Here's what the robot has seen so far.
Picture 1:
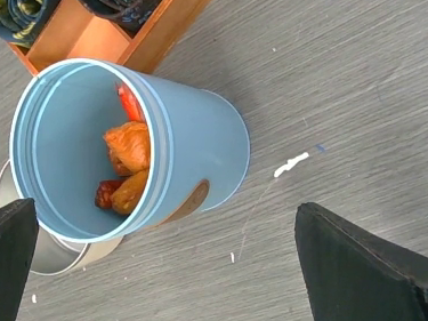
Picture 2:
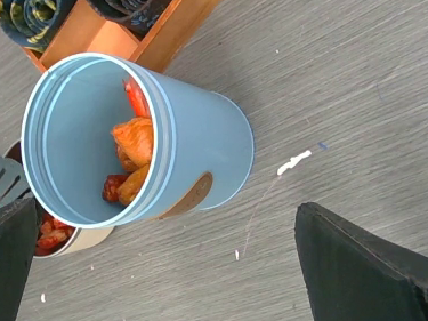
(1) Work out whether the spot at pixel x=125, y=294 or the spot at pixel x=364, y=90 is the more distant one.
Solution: the spot at pixel x=125, y=294
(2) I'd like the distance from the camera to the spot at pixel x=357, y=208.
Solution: 347 mm
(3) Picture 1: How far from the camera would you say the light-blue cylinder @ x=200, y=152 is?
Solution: 278 mm
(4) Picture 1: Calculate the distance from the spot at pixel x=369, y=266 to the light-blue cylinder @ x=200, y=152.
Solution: 189 mm
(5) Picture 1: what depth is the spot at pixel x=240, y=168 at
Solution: 355 mm
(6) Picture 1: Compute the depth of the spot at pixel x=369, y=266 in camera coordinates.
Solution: 96 mm
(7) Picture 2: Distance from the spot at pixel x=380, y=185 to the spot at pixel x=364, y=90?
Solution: 71 mm
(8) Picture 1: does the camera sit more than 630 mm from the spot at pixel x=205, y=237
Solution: no
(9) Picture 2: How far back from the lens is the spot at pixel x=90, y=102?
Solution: 313 mm
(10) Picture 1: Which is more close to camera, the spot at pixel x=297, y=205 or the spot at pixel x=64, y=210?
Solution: the spot at pixel x=64, y=210
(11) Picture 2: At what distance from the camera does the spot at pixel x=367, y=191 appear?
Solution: 345 mm
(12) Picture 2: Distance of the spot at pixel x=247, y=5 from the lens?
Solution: 385 mm
